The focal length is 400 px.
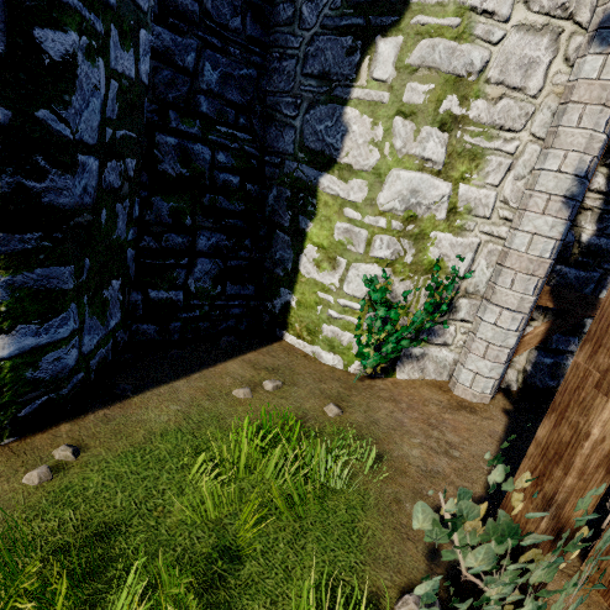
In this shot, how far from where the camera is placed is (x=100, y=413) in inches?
156

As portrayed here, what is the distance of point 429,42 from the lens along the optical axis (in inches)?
182

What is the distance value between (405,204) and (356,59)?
1959 millimetres

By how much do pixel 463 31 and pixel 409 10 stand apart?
68cm

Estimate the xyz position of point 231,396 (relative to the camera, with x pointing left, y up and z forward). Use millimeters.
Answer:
(860, -1102, 4688)

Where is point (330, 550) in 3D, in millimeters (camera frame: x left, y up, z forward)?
(-204, -1916, 3022)

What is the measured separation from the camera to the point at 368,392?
5.49 metres

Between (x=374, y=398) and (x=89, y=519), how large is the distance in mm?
3560

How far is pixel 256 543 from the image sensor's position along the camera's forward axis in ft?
9.66

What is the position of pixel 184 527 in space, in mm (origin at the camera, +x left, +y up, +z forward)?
(898, -1681, 2953)

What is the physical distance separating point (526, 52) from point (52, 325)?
228 inches

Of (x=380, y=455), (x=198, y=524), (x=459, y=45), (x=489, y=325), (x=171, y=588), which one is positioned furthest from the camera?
(x=489, y=325)

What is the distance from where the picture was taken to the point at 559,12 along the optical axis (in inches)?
177

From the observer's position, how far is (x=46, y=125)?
289cm

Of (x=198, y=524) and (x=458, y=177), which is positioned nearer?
(x=198, y=524)

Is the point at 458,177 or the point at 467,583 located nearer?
the point at 467,583

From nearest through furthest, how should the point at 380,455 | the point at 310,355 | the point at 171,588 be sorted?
the point at 171,588 < the point at 380,455 < the point at 310,355

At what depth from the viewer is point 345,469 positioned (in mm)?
3912

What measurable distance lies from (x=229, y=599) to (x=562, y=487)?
7.08 feet

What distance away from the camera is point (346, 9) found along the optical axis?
5.18 metres

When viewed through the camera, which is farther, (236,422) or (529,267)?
(529,267)

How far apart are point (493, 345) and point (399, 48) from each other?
3.90m

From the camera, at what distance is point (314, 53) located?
5.57 meters
